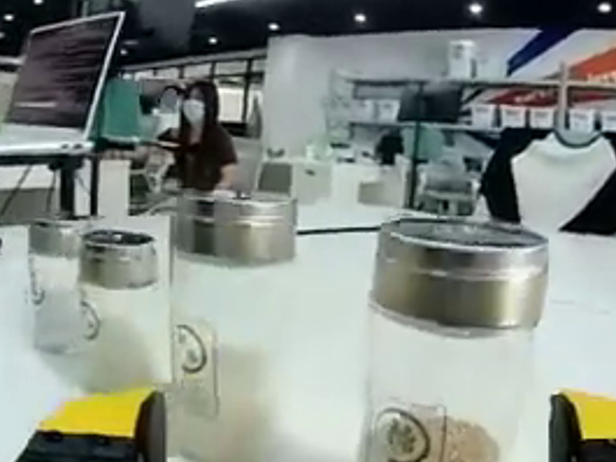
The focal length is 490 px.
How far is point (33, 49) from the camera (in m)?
0.871
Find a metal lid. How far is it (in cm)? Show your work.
Pixel: (231, 226)
Edges: (173, 227), (294, 227)
Size in the image = 294 - 173 = 121 px
Physical size ≈ 4.9 cm
Distance from the camera = focal length · physical size / size in the image = 490 · 4.9 / 121 = 19.8 cm
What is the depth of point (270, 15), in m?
5.809
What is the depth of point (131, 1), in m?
1.889
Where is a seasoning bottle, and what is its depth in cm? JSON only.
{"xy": [459, 284], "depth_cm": 12.6}
